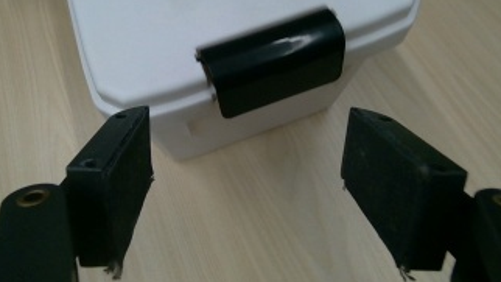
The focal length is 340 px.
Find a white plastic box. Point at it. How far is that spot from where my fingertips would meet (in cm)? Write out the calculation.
Where the fingertips would meet: pixel (241, 124), depth ~ 11.2 cm
White plastic box: pixel (162, 3), depth ~ 17.3 cm
Ahead = object depth - fingertip depth = 17.3 - 11.2 = 6.1 cm
Right of the fingertips ~ -3.5 cm
Down from the fingertips ~ -5.8 cm
Straight-line distance = sqrt(ahead**2 + right**2 + down**2) = sqrt(6.1**2 + (-3.5)**2 + (-5.8)**2) = 9.1 cm
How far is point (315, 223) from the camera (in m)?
0.264
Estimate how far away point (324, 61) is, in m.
0.165
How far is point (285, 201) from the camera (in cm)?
27.2
